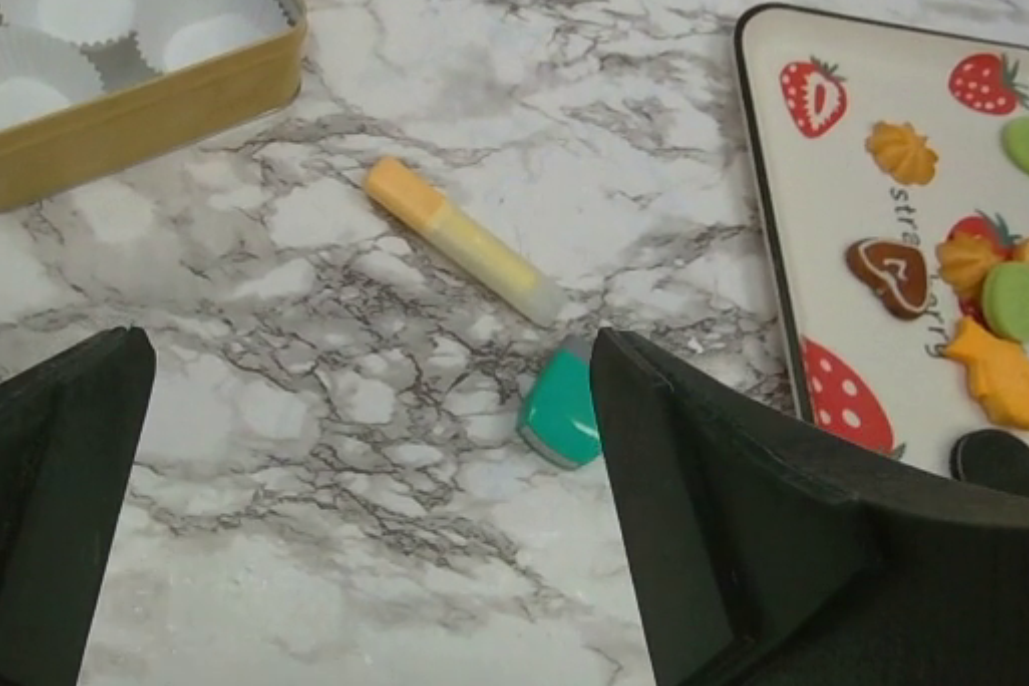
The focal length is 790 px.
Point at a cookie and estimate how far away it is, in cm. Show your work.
Location: (1011, 301)
Edge pixels: (1009, 261), (1009, 339)
Size in the image = 339 - 261 = 78 px
Real size ≈ 4.4 cm
Depth = focal length × real size / size in the image = 790 × 4.4 / 78 = 44.6 cm
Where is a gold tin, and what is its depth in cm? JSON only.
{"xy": [117, 129], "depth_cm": 36.3}
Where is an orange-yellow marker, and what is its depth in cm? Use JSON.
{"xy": [458, 237], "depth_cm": 39.1}
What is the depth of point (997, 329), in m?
0.43
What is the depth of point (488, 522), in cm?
34.8
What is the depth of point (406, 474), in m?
0.35
